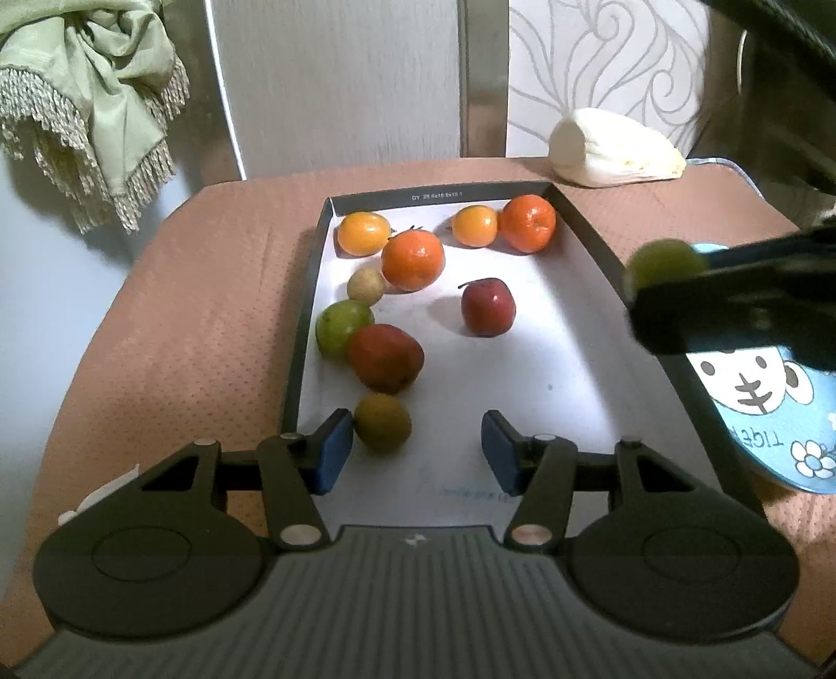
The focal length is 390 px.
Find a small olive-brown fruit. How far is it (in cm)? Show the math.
Location: (383, 422)
Endpoints: (360, 400), (403, 443)
Span in pixels = sqrt((403 - 360)^2 + (443 - 400)^2) = 61 px
True span: about 2.6 cm
Distance from the camera = focal length * true span / span in pixels = 390 * 2.6 / 61 = 16.6 cm
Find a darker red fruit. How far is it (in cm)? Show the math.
Location: (385, 356)
Endpoints: (352, 337), (415, 379)
Span in pixels = sqrt((415 - 352)^2 + (379 - 337)^2) = 76 px
True span: about 3.5 cm
Distance from the camera = focal length * true span / span in pixels = 390 * 3.5 / 76 = 18.0 cm
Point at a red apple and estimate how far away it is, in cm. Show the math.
Location: (487, 307)
Endpoints: (481, 279), (495, 336)
Span in pixels = sqrt((495 - 481)^2 + (336 - 279)^2) = 59 px
True span: about 3.1 cm
Distance from the camera = focal length * true span / span in pixels = 390 * 3.1 / 59 = 20.5 cm
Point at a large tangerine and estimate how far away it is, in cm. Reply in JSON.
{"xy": [413, 260], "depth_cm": 22.6}
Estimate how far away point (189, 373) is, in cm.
20.8
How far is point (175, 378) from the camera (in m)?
0.21
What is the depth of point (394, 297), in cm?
24.4
